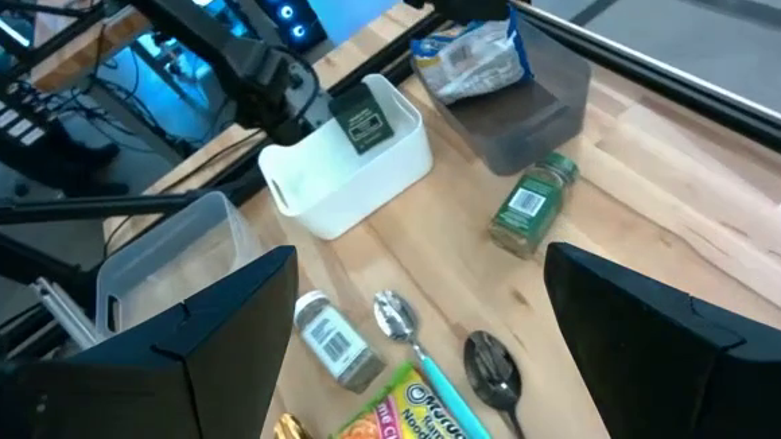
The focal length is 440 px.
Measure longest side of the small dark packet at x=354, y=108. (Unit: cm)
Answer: ~8.1 centimeters.
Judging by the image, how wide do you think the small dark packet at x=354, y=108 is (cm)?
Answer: ~5.2 centimeters.
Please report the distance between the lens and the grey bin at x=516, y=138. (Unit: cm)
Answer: ~45.6 centimeters.
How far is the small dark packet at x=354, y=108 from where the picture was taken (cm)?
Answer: ~55.7 centimeters.
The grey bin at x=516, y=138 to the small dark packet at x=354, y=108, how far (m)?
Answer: ~0.209 meters.
